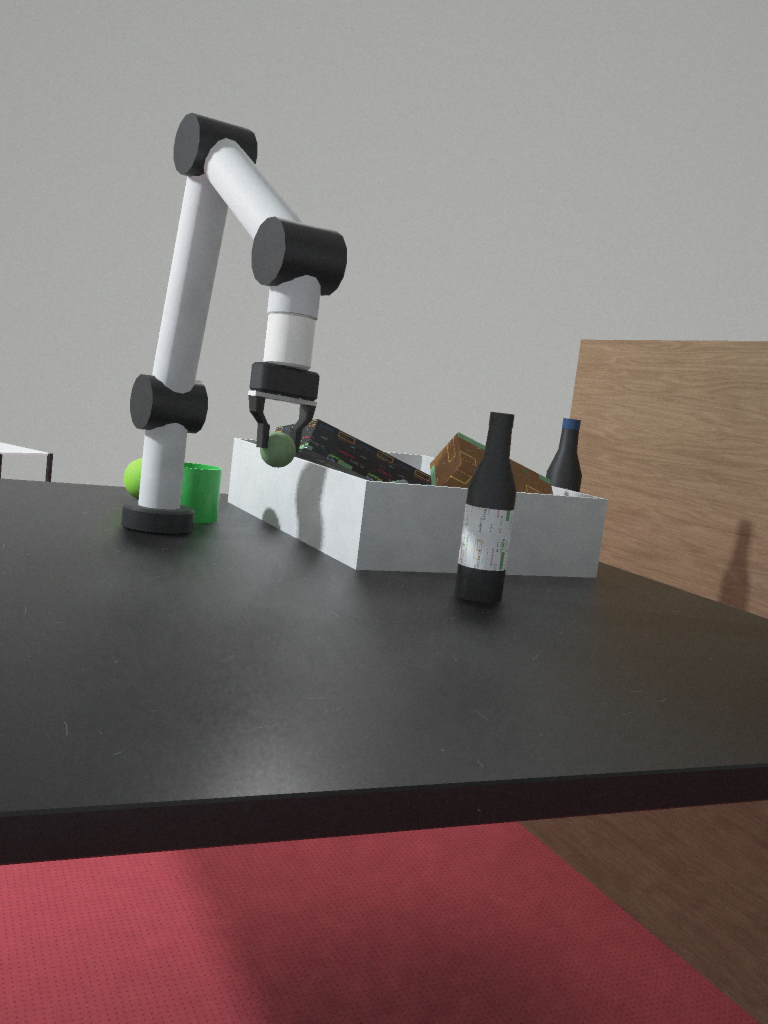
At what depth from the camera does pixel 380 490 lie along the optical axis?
133.3 cm

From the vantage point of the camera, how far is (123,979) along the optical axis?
5.283 ft

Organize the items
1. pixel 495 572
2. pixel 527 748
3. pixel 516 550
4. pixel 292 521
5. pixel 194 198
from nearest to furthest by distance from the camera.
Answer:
1. pixel 527 748
2. pixel 495 572
3. pixel 194 198
4. pixel 516 550
5. pixel 292 521

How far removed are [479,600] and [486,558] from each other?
5.3 cm

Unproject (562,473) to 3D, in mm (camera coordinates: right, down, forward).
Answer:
(299, -64, 1674)

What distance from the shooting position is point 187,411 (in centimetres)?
142.1

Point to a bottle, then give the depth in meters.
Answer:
[488,518], 1.210 meters

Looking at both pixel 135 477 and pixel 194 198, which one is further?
pixel 135 477

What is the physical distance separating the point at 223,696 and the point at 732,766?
0.381 m

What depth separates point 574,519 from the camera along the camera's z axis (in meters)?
1.477

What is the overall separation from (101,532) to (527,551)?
604 millimetres

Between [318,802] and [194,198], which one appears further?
[194,198]

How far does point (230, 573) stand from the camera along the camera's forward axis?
1.211 meters

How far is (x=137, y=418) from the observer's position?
1.426 m

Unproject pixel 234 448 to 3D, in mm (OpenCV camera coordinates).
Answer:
(-277, -118, 1851)

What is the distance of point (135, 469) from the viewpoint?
1.723 metres

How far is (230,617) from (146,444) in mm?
515

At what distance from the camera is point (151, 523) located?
4.634 feet
